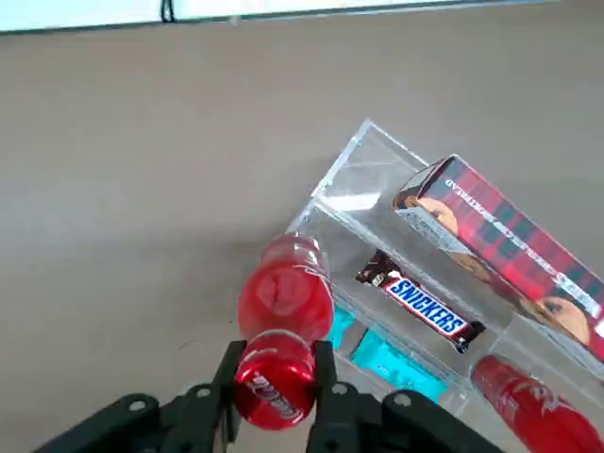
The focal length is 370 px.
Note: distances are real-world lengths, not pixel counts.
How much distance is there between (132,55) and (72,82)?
8.7 centimetres

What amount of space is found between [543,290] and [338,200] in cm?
17.7

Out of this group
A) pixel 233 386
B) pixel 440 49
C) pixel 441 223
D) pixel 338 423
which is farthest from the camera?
pixel 440 49

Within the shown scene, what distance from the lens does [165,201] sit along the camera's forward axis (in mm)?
473

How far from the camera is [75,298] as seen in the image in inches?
18.92

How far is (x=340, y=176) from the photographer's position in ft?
1.136

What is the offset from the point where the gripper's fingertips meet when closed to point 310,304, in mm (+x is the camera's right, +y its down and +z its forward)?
(12, -20, 12)

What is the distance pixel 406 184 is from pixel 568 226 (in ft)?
0.985

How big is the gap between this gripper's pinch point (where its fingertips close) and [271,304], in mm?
23

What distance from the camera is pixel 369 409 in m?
0.107

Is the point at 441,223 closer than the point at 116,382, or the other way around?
the point at 441,223

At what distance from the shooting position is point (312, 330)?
16.0 cm

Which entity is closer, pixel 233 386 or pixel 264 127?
pixel 233 386

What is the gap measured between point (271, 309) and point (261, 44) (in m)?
0.403

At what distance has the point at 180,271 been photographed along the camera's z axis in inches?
18.76

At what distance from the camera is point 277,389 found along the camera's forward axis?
116mm

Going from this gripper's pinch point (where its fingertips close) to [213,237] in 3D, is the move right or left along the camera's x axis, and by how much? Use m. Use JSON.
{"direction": "left", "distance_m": 0.107}

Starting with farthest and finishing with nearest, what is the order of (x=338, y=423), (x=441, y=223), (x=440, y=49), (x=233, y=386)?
(x=440, y=49)
(x=441, y=223)
(x=233, y=386)
(x=338, y=423)

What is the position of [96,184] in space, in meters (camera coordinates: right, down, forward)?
(-0.269, -0.057, 0.473)

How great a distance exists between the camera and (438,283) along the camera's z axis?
1.210 ft

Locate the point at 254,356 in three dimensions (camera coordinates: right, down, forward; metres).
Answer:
(-0.016, 0.042, 0.119)

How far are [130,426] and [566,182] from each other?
1.767 feet

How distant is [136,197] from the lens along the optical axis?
0.473 metres

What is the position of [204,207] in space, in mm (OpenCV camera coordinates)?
(-128, -27, 472)

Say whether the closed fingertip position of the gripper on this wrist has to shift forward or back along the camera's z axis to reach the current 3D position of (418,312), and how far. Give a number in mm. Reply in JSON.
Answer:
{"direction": "forward", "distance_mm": 220}

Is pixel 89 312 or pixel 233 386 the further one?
pixel 89 312

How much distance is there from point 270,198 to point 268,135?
81 mm
